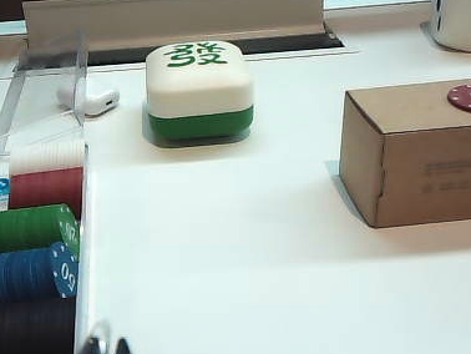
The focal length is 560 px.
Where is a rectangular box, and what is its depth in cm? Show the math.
Pixel: (421, 158)
Endpoints: (440, 83), (453, 219)
Size in the image = √((453 − 440)² + (219 − 83)²) = 137 px
True size ≈ 8.8 cm
Distance from the camera = focal length × true size ÷ size in the image = 560 × 8.8 ÷ 137 = 36.0 cm
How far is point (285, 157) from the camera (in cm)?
43.6
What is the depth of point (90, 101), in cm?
51.7
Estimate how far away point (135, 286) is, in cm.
32.8
